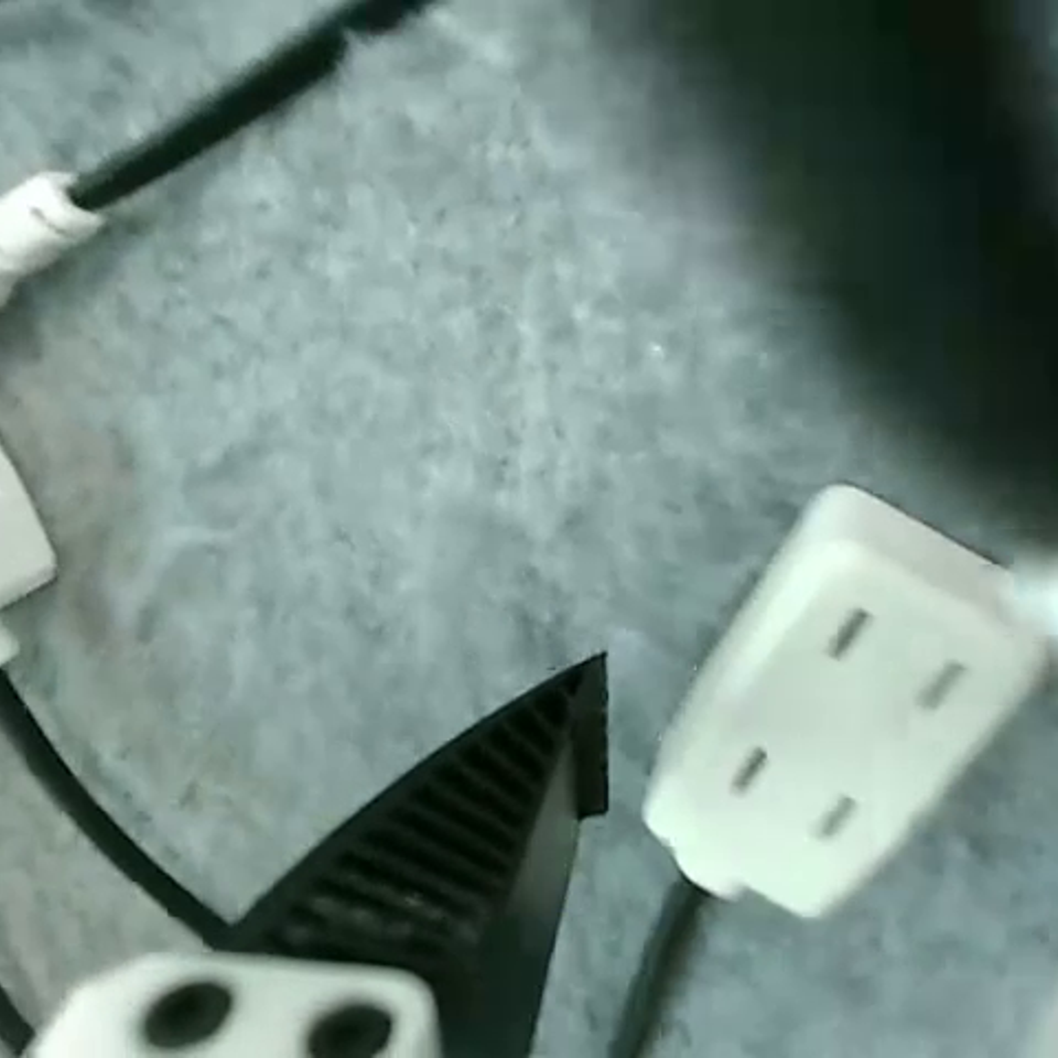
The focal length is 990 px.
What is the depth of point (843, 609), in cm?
10.8
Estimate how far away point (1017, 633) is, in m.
0.109
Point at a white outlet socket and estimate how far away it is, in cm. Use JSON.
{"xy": [838, 697], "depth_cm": 11.1}
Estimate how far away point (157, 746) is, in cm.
15.6
